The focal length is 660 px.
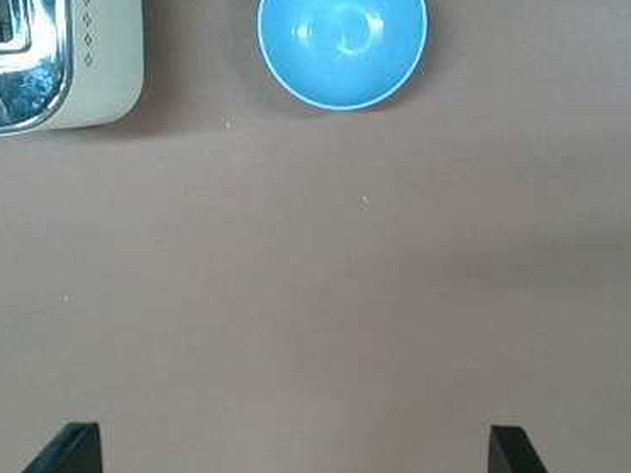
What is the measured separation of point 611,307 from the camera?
1.996 feet

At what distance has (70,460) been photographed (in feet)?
0.455

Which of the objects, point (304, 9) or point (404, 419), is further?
point (404, 419)

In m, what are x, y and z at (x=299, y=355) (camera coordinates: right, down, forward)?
(-0.015, 0.113, 0.633)

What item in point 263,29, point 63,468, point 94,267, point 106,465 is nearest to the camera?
point 63,468

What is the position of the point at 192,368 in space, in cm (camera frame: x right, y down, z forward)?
(-11.8, 12.7, 64.1)

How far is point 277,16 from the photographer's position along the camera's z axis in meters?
0.543

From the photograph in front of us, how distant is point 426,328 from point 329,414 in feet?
0.418

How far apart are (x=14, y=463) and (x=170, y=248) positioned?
10.97 inches

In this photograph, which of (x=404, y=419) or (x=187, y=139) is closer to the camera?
(x=187, y=139)

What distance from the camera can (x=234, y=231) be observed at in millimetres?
612

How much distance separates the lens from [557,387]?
627 millimetres

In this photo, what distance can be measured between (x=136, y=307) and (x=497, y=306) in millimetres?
341

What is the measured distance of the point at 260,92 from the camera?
0.586 m

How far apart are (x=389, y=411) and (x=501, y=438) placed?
515mm

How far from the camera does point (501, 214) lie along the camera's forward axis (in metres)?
0.596

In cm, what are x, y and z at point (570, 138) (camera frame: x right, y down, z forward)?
(22.9, -8.8, 57.9)

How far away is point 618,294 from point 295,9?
1.284 ft

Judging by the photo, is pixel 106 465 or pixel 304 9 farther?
pixel 106 465

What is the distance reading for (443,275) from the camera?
61.0 centimetres

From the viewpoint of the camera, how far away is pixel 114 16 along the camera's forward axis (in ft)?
1.613

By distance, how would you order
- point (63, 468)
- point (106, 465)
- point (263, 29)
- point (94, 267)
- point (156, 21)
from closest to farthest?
point (63, 468)
point (263, 29)
point (156, 21)
point (94, 267)
point (106, 465)

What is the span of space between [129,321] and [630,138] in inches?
19.37
